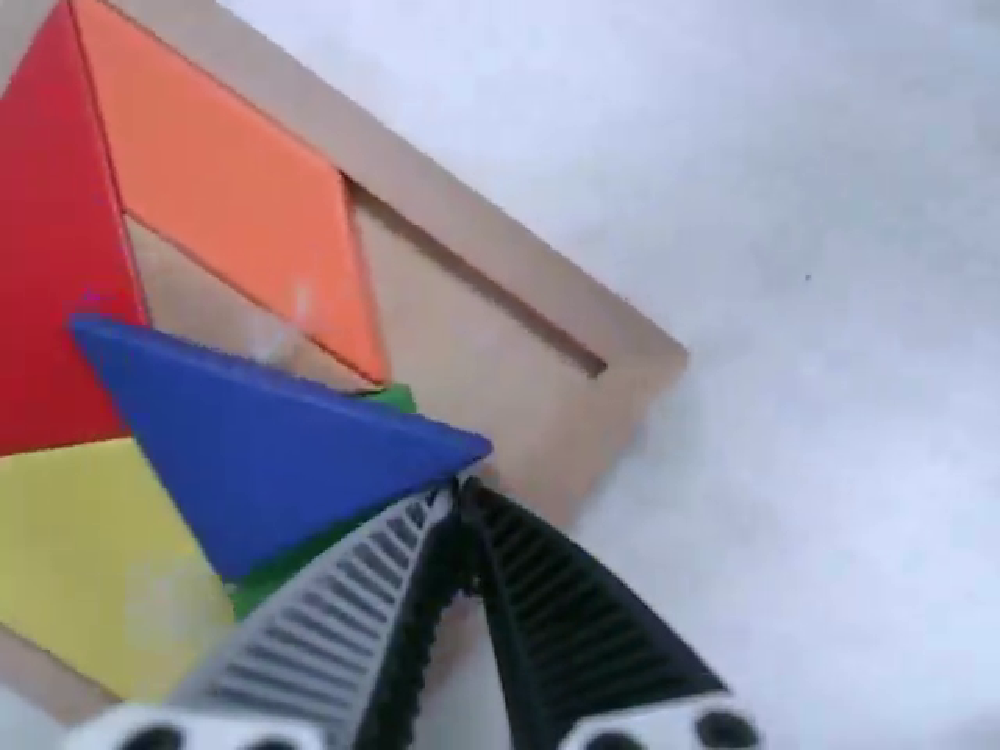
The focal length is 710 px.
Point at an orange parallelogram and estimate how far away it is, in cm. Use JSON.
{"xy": [235, 203], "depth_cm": 10.6}
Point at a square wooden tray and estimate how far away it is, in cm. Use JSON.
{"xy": [516, 297], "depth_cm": 10.8}
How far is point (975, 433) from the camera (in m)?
0.114
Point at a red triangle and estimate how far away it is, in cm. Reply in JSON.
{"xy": [47, 282], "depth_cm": 10.9}
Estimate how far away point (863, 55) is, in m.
0.102
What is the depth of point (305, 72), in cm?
10.2
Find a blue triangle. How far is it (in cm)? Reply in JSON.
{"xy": [264, 453], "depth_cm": 10.9}
